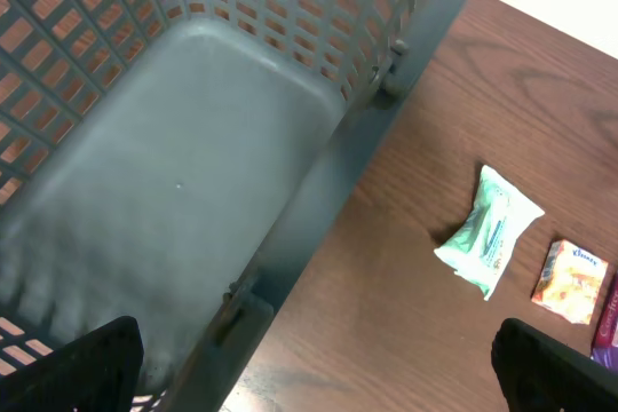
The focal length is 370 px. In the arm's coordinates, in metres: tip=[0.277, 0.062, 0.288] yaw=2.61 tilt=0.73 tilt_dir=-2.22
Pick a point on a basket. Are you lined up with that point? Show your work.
Basket: pixel (179, 205)
Spot straight below the gripper: (283, 317)
Offset right in the image ≈ -0.109 m
Offset up in the image ≈ 0.109 m
Image right, in the arm's axes = (cos(yaw), sin(yaw)) = (cos(2.61), sin(2.61)) = (-0.862, 0.507)
Image up, in the arm's axes = (-sin(yaw), cos(yaw)) = (-0.507, -0.862)
Move = offset right · image right + offset up · image up = -0.109 · (-0.862, 0.507) + 0.109 · (-0.507, -0.862) = (0.039, -0.149) m
Target = tip + move = (0.277, 0.062) + (0.039, -0.149) = (0.316, -0.087) m
Length of the move = √(0.039² + (-0.149)²) = 0.154 m
Lined up (within 0.02 m)? 0.154 ≥ 0.02, so no
